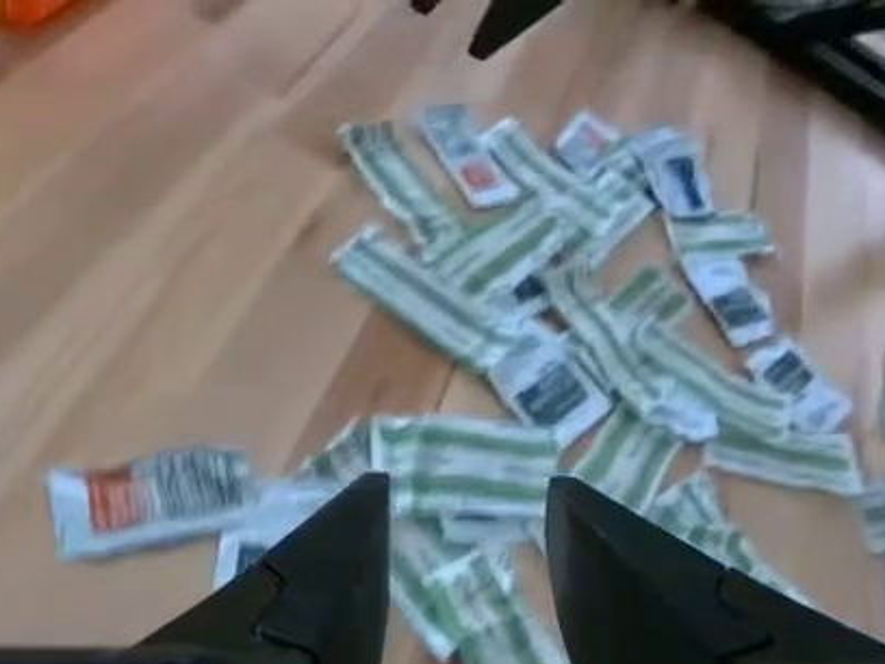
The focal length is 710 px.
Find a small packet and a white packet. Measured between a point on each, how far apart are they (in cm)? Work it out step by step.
Small packet: pixel (491, 192), depth: about 36.5 cm
White packet: pixel (736, 302), depth: about 39.4 cm
Gap in the image plane: about 15.1 cm
Depth gap = 39.4 - 36.5 = 2.9 cm
Total distance = sqrt(gap in the image plane^2 + depth gap^2) = sqrt(15.1^2 + 2.9^2) = 15.4 cm
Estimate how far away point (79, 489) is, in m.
0.225
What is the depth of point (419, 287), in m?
0.315
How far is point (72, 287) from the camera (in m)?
0.257
